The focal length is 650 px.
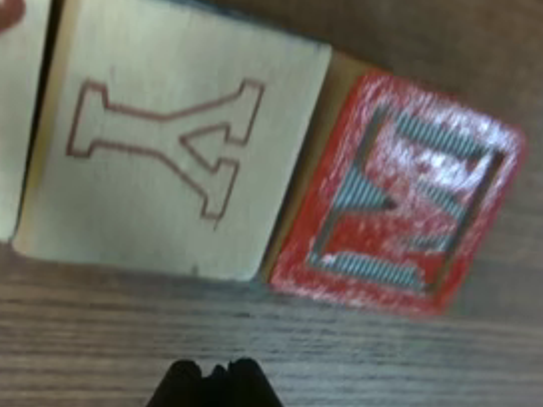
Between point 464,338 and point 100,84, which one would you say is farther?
point 464,338

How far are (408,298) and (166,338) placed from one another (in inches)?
1.82

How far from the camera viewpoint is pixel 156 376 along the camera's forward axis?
0.394ft

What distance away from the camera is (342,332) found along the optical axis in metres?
0.133

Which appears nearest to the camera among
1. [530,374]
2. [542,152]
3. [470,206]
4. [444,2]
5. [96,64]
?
[96,64]

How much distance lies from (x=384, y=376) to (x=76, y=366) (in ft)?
0.216

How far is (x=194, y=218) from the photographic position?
0.076 metres

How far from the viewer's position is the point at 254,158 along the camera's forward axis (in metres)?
0.076

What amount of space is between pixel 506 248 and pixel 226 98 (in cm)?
9.1

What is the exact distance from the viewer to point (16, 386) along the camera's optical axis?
0.110 metres

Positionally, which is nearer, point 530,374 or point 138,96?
point 138,96

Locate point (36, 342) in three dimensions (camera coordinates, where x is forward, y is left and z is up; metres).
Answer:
(0.108, 0.040, -0.023)

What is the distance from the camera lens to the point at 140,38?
0.065 metres

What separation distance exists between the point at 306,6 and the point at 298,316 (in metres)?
0.059

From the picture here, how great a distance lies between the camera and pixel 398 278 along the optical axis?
9.1 cm

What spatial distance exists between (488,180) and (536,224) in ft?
0.196

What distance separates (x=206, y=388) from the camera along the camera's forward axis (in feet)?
0.293

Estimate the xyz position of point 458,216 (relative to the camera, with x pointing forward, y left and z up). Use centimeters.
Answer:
(9.0, -2.5, -0.2)

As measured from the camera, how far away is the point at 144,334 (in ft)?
0.379

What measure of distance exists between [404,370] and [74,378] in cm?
7.0

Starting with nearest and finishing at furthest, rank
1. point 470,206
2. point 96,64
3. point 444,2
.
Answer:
1. point 96,64
2. point 470,206
3. point 444,2

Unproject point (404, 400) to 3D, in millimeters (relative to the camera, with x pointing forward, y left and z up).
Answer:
(148, -29, -43)

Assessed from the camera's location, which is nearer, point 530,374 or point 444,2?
point 444,2
